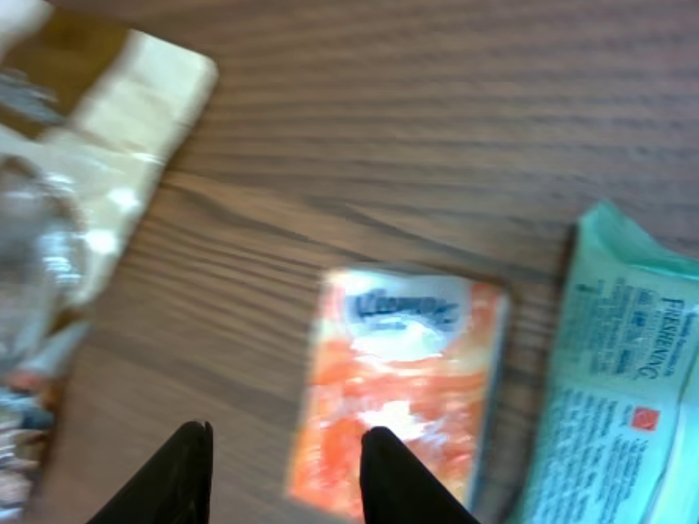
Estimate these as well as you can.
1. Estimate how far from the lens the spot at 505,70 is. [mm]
164
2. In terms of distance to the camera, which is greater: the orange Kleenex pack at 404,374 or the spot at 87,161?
spot at 87,161
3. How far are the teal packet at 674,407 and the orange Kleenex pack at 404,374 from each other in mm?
62
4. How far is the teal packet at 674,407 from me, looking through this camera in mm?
126
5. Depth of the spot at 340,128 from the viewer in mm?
181
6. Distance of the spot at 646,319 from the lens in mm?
126
